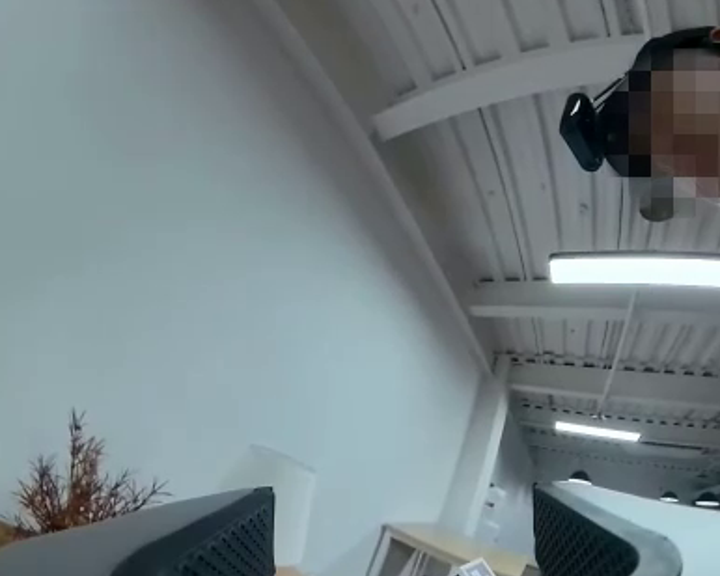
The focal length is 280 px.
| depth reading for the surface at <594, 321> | 2.0 meters |
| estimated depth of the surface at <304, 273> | 1.4 meters |
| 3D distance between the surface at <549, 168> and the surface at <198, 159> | 1.8 meters |
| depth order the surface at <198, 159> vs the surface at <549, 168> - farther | the surface at <549, 168> |
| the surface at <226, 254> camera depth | 1.1 meters |
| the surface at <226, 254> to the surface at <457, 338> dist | 2.1 meters |
